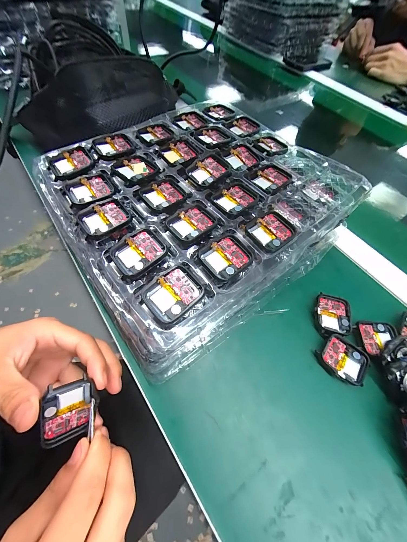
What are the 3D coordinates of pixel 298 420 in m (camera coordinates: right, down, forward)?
(0.088, 0.138, 0.198)

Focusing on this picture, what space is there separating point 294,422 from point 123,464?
0.488 ft

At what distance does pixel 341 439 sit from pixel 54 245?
127.8 cm

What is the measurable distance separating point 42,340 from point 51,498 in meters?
0.11

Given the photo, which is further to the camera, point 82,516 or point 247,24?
point 247,24

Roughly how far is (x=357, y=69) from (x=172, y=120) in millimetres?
862

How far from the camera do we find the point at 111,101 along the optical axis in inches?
14.34

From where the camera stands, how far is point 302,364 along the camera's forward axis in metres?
0.22

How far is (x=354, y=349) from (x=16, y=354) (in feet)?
1.03

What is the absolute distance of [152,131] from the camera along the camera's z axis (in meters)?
0.28

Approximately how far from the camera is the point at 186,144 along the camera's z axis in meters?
0.27

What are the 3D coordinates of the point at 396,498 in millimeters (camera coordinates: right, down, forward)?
(157, 185, 173)

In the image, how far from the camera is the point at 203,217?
211 mm

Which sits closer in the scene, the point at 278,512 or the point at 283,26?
the point at 278,512

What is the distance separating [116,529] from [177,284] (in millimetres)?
158

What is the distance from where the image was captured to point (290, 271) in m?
0.24

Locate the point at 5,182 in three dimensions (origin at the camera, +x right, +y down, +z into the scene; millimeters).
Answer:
(-1131, -507, 1219)

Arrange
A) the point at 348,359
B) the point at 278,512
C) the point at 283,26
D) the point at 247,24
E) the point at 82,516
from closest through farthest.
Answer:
the point at 82,516 → the point at 278,512 → the point at 348,359 → the point at 283,26 → the point at 247,24

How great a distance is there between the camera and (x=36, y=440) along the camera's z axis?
0.887ft

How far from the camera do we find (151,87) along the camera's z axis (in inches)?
14.18

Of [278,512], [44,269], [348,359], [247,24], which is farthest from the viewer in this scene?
[44,269]

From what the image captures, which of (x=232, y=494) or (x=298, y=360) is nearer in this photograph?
(x=232, y=494)

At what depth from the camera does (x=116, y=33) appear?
478 mm
